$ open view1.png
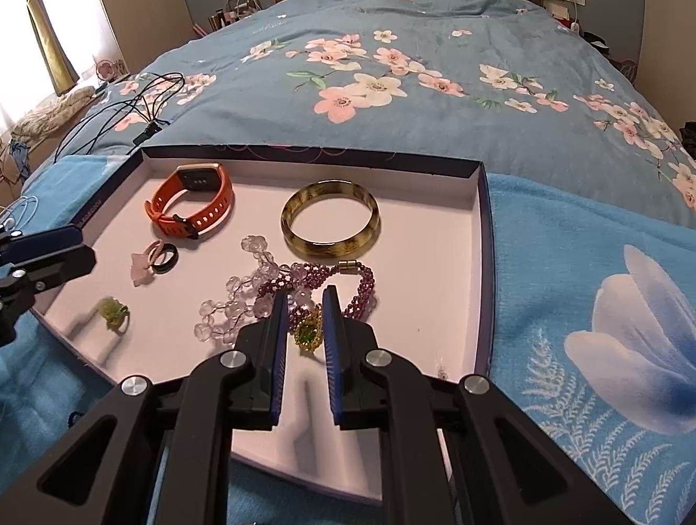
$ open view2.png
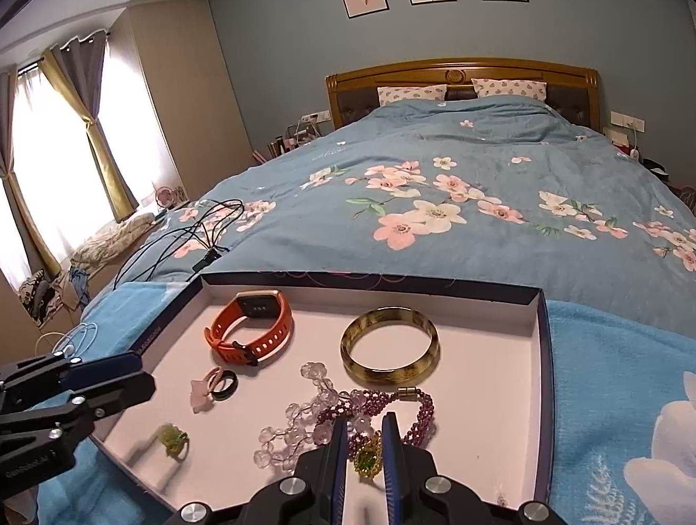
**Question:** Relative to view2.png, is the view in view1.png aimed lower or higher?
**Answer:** Lower

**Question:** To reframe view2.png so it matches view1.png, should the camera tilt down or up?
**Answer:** Down

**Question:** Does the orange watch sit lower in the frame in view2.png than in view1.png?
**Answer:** Yes

